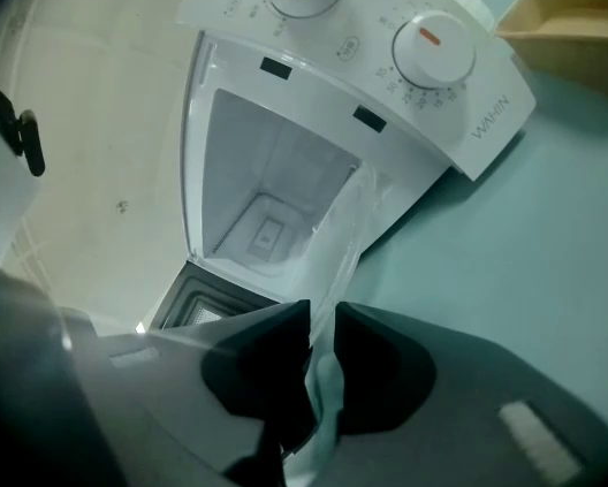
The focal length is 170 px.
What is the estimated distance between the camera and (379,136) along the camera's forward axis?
4.19 inches

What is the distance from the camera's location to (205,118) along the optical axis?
0.12 m

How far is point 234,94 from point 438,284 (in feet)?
0.78

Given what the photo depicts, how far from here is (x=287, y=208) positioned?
48.0 centimetres

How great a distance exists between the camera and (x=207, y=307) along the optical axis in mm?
290

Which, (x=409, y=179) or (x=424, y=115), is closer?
(x=424, y=115)

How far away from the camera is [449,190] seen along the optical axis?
0.389ft

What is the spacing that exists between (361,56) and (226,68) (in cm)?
10.4

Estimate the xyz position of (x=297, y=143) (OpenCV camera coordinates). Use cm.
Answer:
(-1.9, -22.8, 36.1)

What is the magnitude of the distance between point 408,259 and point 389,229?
5.5 centimetres

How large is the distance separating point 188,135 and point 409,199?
221mm

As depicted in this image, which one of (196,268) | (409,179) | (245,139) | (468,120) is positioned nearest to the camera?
(468,120)

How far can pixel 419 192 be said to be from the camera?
5.12 inches

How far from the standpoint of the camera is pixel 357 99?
92 millimetres

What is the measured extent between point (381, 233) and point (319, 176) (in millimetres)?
289

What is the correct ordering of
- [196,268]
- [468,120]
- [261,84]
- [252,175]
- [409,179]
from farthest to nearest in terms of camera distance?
[252,175] → [196,268] → [409,179] → [261,84] → [468,120]

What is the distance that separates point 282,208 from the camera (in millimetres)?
476

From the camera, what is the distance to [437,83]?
46mm

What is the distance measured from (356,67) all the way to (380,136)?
5.7 centimetres

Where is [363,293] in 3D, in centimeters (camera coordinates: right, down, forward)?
(6.8, 5.9, 19.5)

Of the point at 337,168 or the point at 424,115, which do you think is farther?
the point at 337,168

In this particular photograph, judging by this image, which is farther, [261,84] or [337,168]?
[337,168]

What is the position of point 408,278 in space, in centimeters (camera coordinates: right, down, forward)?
(9.2, 3.3, 14.0)
